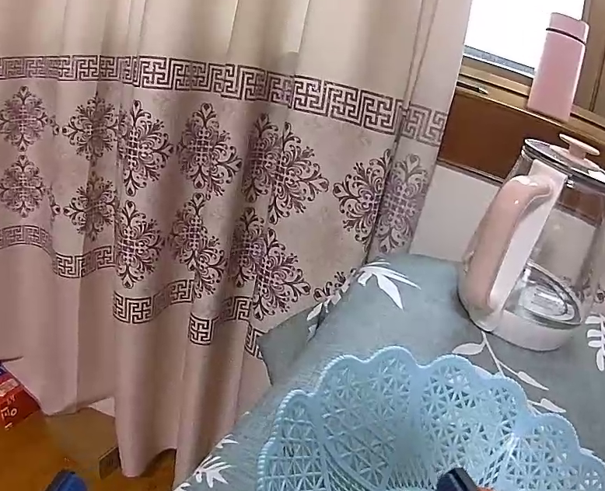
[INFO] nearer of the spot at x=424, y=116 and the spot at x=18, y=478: the spot at x=424, y=116
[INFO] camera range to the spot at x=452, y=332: 42.2 centimeters
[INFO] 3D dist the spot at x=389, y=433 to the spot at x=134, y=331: 65.3 centimeters
